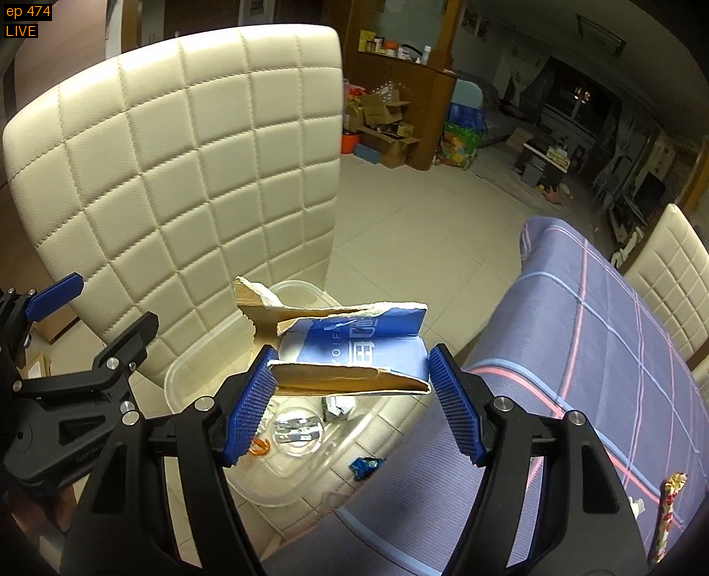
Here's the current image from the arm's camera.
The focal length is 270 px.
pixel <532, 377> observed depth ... 0.188 m
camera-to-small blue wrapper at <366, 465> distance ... 0.358 m
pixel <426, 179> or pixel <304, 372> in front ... pixel <304, 372>
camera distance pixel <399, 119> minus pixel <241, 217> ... 1.506 m
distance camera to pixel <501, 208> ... 1.917 m
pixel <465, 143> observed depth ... 2.050 m
